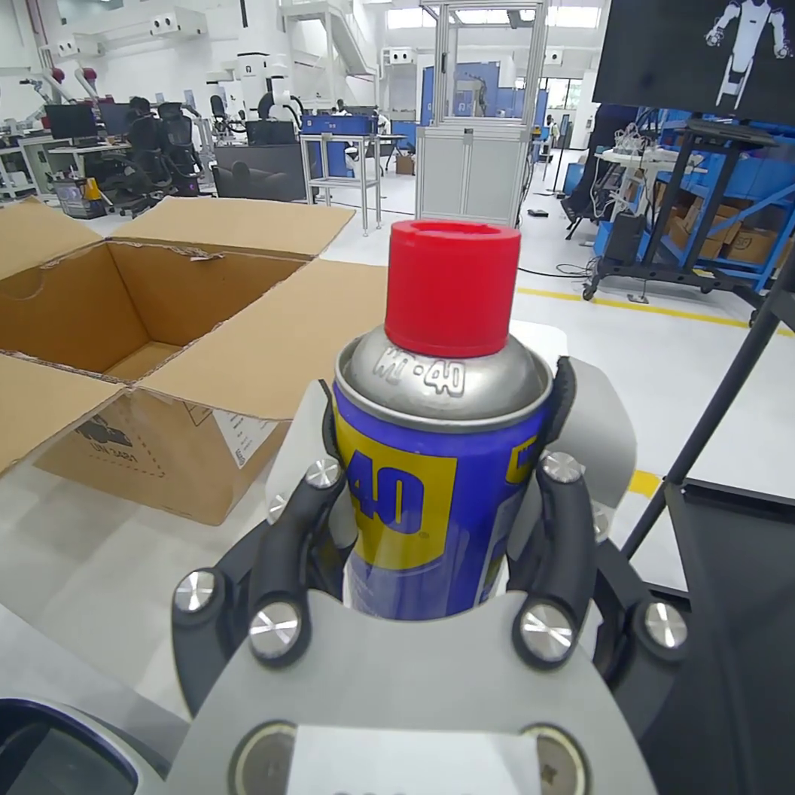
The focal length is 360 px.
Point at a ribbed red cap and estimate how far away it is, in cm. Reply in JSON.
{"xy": [451, 272], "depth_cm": 8.1}
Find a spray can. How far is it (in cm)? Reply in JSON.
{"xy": [441, 401], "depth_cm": 8.5}
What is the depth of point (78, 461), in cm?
29.8
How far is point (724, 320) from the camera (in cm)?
211.0
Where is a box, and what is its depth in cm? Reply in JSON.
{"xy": [96, 335], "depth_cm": 44.3}
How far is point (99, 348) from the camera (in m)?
0.45
